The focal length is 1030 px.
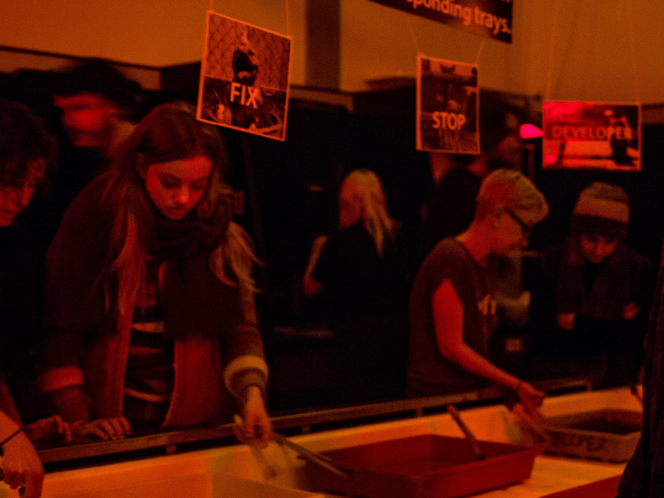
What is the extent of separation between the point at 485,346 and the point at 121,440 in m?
1.29

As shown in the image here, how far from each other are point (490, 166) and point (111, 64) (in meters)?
1.32

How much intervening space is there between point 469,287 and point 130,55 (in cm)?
216

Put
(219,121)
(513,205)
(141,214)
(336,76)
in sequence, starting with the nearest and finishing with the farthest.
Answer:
(219,121) → (141,214) → (513,205) → (336,76)

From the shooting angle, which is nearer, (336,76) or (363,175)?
(363,175)

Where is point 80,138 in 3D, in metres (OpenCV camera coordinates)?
(-0.56, -0.25, 2.33)

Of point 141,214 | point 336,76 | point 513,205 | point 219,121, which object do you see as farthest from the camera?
point 336,76

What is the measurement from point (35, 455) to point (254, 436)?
1.65ft

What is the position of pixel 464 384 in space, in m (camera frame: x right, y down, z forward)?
(0.38, 0.39, 2.97)

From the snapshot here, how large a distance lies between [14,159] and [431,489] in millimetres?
1071

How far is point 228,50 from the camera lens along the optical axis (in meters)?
1.93

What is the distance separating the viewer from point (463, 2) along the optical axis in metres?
2.41

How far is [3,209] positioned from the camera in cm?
208

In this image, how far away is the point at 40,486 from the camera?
6.07 feet

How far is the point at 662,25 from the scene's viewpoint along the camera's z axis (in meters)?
5.22

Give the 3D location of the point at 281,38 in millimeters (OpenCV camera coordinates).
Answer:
(-100, -416, 2029)

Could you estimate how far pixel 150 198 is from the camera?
2289 mm

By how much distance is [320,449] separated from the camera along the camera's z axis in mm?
2334

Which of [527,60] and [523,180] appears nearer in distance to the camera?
[523,180]

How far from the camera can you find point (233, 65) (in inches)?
76.4

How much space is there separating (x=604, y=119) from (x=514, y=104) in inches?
25.1

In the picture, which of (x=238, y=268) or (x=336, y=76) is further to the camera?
(x=336, y=76)

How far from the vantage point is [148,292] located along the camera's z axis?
7.38 ft
